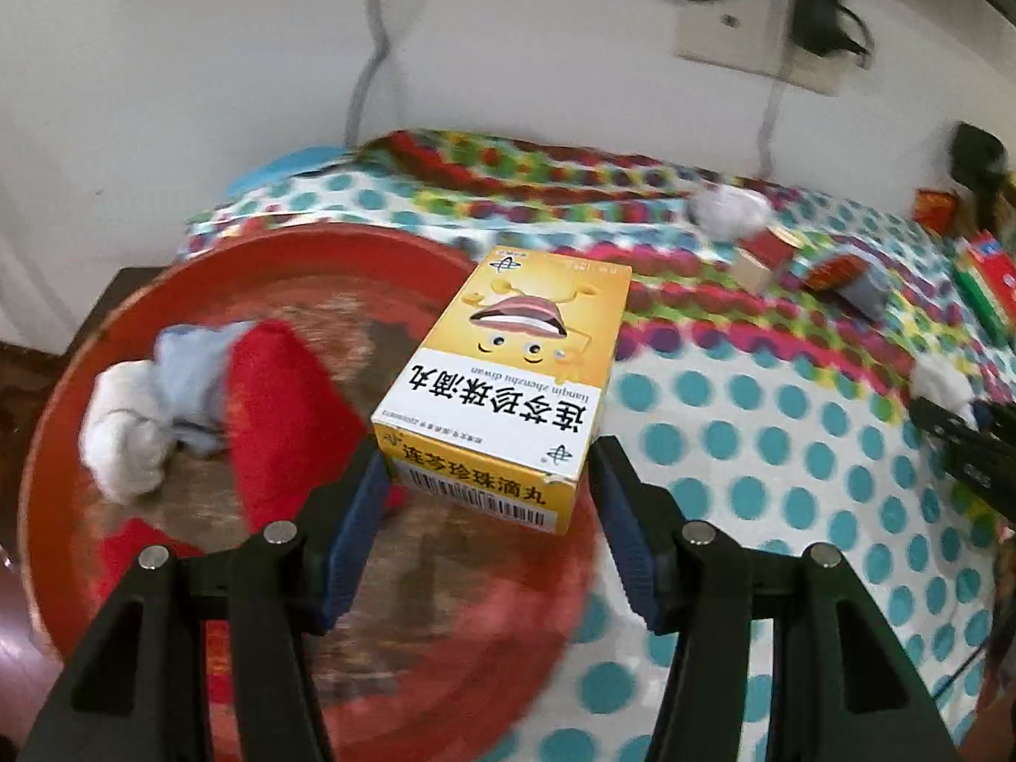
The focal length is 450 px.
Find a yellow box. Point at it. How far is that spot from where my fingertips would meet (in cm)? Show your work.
Where the fingertips would meet: at (487, 439), depth: about 13.1 cm
Yellow box: at (490, 413), depth: about 10.2 cm
Forward = object depth - fingertip depth = 10.2 - 13.1 = -2.9 cm
Right of the fingertips: about 0.1 cm
Down from the fingertips: about -1.4 cm
Distance = sqrt(forward^2 + right^2 + down^2) = sqrt((-2.9)^2 + 0.1^2 + (-1.4)^2) = 3.2 cm
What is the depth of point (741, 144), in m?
0.361
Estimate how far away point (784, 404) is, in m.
0.223
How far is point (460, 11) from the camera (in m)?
0.308
